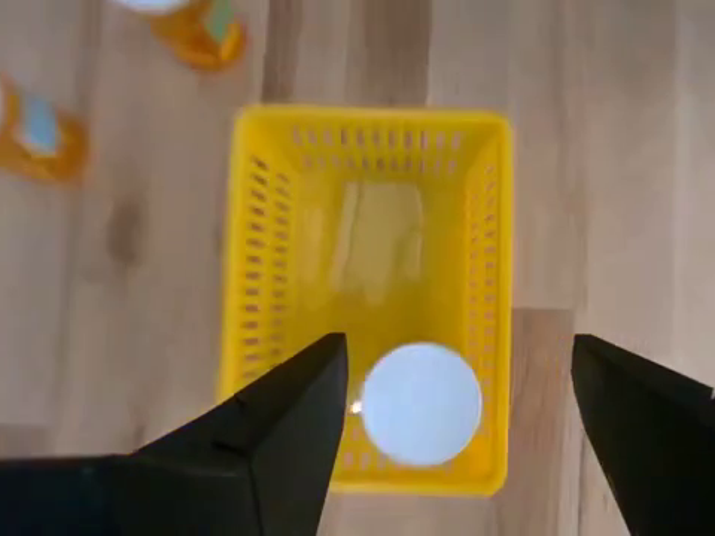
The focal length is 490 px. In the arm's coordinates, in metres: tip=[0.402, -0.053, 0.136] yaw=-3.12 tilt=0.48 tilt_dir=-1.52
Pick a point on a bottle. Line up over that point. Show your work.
Bottle: pixel (3, 131)
Spot straight below the gripper: (447, 339)
Error right in the image: about -0.187 m
Error up in the image: about 0.086 m
Image right, in the arm's axes = (cos(yaw), sin(yaw)) = (cos(-3.12), sin(-3.12)) = (-1.000, -0.022)
Image up, in the arm's axes = (-sin(yaw), cos(yaw)) = (0.022, -1.000)
Move = error right * image right + error up * image up = -0.187 * (-1.000, -0.022) + 0.086 * (0.022, -1.000) = (0.189, -0.082) m
Goal = tip + move = (0.402, -0.053) + (0.189, -0.082) = (0.591, -0.135) m
Length of the move = sqrt(0.189^2 + (-0.082)^2) = 0.206 m
Lined up before the move (within 0.02 m)? 0.206 >= 0.02, so no
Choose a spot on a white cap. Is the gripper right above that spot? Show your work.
White cap: pixel (420, 404)
Spot straight below the gripper: (447, 339)
Error right in the image: about -0.012 m
Error up in the image: about -0.023 m
Image right, in the arm's axes = (cos(yaw), sin(yaw)) = (cos(-3.12), sin(-3.12)) = (-1.000, -0.022)
Image up, in the arm's axes = (-sin(yaw), cos(yaw)) = (0.022, -1.000)
Move = error right * image right + error up * image up = -0.012 * (-1.000, -0.022) + (-0.023) * (0.022, -1.000) = (0.011, 0.023) m
Goal = tip + move = (0.402, -0.053) + (0.011, 0.023) = (0.413, -0.030) m
Length of the move = sqrt(0.011^2 + 0.023^2) = 0.025 m
Lined up (within 0.02 m)? 0.025 >= 0.02, so no
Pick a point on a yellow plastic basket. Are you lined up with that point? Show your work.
Yellow plastic basket: pixel (371, 216)
Spot straight below the gripper: (447, 339)
Error right in the image: about -0.040 m
Error up in the image: about 0.063 m
Image right, in the arm's axes = (cos(yaw), sin(yaw)) = (cos(-3.12), sin(-3.12)) = (-1.000, -0.022)
Image up, in the arm's axes = (-sin(yaw), cos(yaw)) = (0.022, -1.000)
Move = error right * image right + error up * image up = -0.040 * (-1.000, -0.022) + 0.063 * (0.022, -1.000) = (0.041, -0.062) m
Goal = tip + move = (0.402, -0.053) + (0.041, -0.062) = (0.443, -0.115) m
Length of the move = sqrt(0.041^2 + (-0.062)^2) = 0.074 m
Lined up (within 0.02 m)? 0.074 >= 0.02, so no
